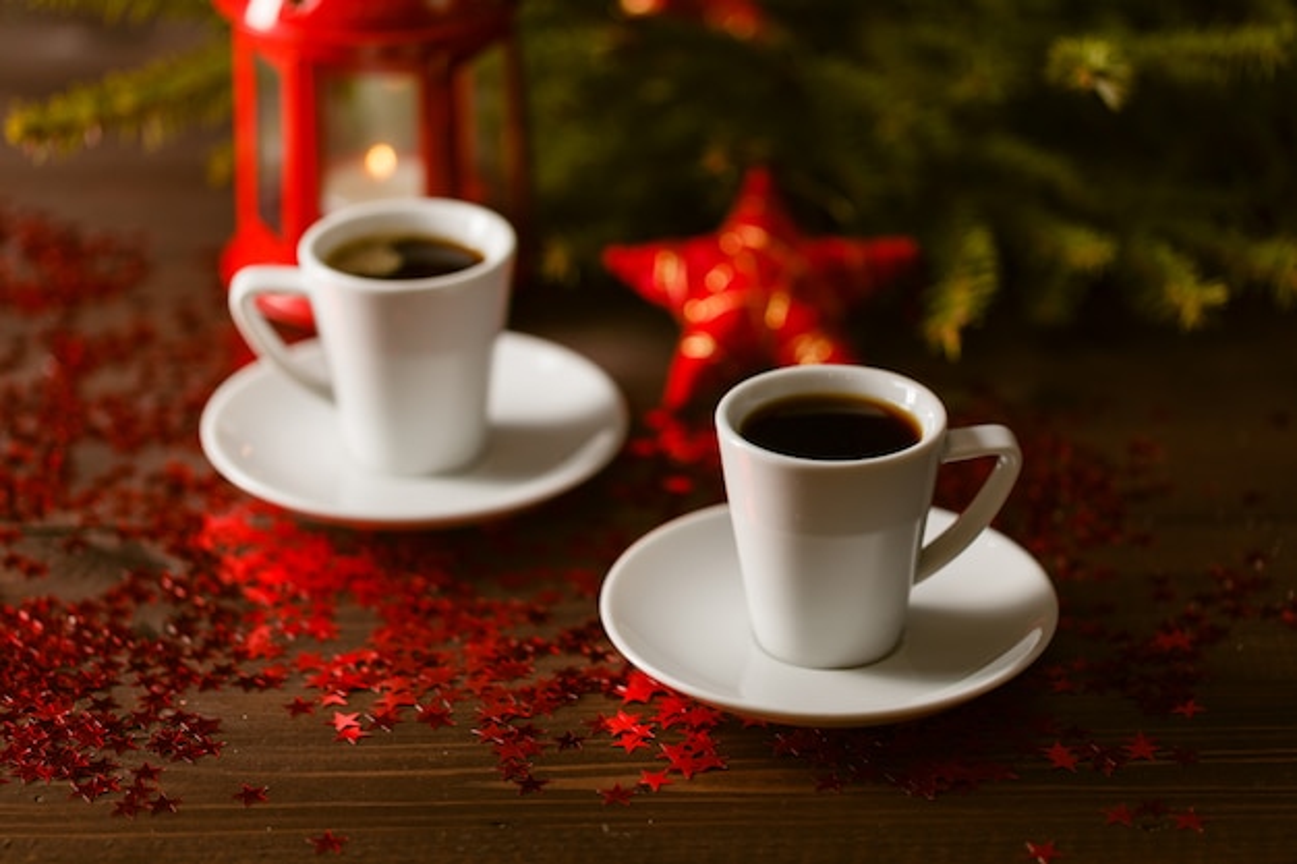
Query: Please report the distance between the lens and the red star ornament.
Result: ~84.3 centimeters.
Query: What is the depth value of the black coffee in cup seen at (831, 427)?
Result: ~69.8 centimeters.
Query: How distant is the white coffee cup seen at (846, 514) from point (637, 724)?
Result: ~8.1 centimeters.
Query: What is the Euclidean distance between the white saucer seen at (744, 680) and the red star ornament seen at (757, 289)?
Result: ~18.9 centimeters.
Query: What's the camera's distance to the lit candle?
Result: ~89.0 centimeters.
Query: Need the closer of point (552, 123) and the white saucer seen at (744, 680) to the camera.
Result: The white saucer seen at (744, 680).
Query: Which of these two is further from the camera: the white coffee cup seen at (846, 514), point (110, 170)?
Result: Point (110, 170).
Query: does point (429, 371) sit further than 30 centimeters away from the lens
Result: Yes.
